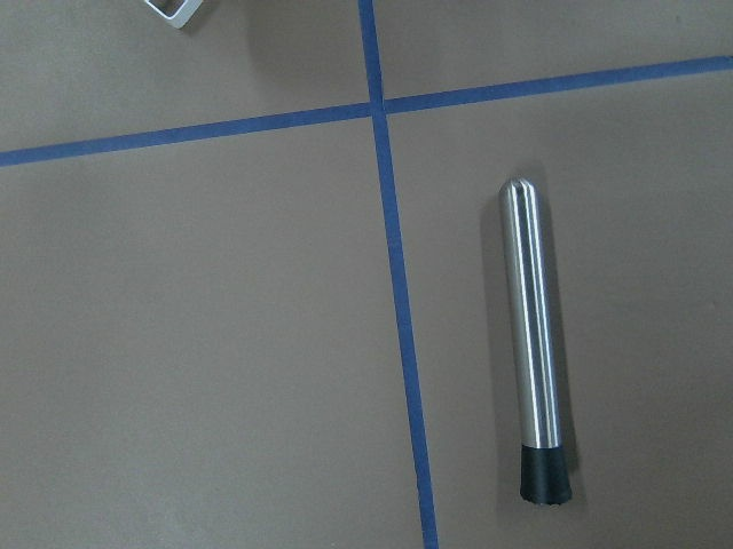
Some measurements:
Estimate depth: the surface at x=392, y=196. Measure in cm.
36.1
Estimate depth: the surface at x=238, y=259. Measure in cm.
36.6
Estimate depth: the surface at x=323, y=399. Measure in cm.
36.7
